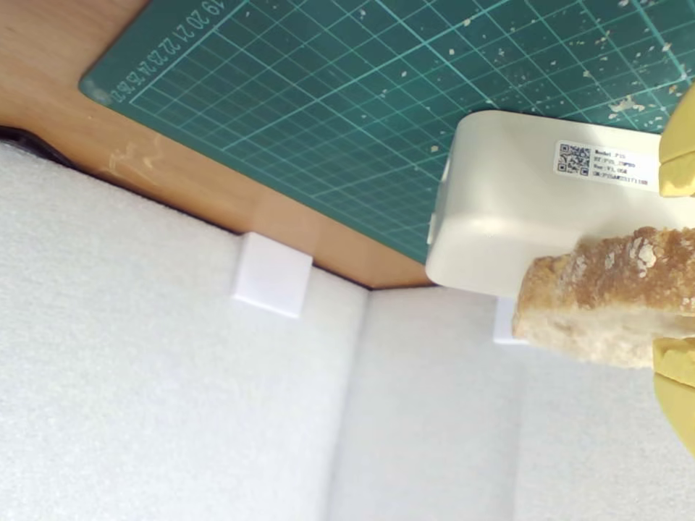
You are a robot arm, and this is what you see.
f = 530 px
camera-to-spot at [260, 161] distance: 0.369 metres
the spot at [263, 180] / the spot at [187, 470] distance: 0.269 metres
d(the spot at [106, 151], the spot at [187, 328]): 0.166 metres
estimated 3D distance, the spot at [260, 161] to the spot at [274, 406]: 0.275 metres
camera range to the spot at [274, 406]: 0.542 metres
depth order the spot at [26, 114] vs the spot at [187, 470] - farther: the spot at [187, 470]
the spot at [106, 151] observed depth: 0.418 metres
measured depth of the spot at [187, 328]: 0.493 metres
